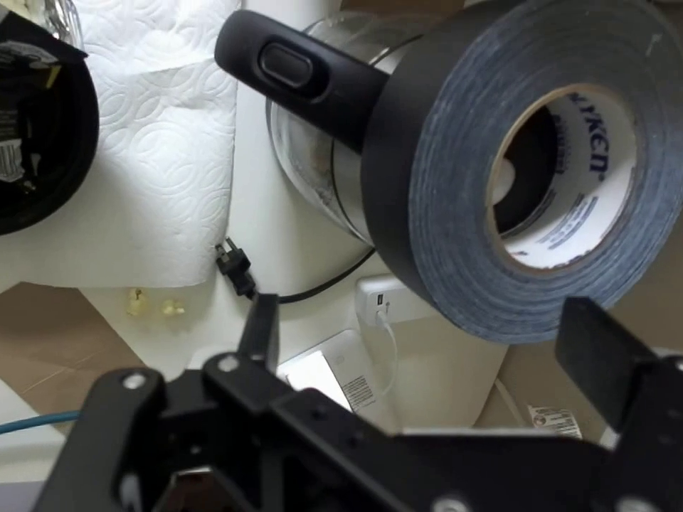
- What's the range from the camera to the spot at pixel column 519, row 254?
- Looks like 0.256 metres.
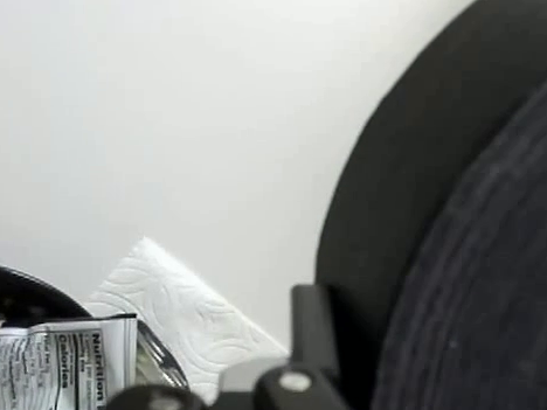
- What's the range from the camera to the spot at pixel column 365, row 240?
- Looks like 0.144 metres.
